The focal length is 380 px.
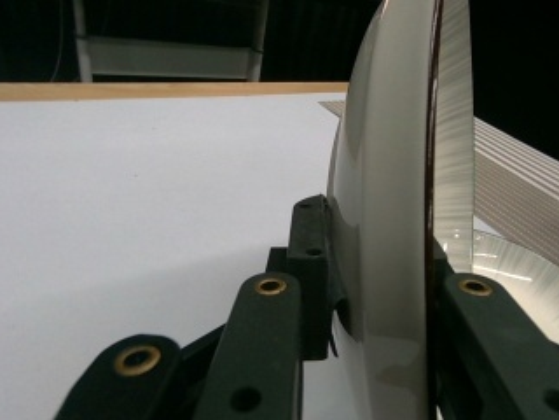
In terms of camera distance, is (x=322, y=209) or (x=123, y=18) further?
(x=123, y=18)

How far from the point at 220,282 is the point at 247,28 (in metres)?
1.762

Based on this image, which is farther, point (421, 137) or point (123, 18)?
point (123, 18)

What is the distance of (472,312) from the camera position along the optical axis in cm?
6.2

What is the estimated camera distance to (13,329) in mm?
202

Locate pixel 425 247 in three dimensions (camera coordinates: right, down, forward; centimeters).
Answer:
(2.7, 0.7, 6.7)

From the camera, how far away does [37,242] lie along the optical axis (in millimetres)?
251

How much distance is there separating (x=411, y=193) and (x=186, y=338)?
0.588 feet

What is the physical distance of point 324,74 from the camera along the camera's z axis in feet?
5.803

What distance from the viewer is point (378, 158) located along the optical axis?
70mm

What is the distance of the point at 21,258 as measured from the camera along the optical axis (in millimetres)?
239

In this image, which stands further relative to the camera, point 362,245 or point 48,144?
point 48,144

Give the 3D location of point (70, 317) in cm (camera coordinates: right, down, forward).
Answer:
(-11.1, 5.8, 21.2)

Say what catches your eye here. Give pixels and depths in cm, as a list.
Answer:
- held plate [388,175]: 6.9 cm

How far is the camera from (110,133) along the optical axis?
0.376m

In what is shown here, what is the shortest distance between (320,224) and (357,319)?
2.8cm

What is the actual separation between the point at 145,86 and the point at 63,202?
283 millimetres

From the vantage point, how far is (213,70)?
1809 millimetres
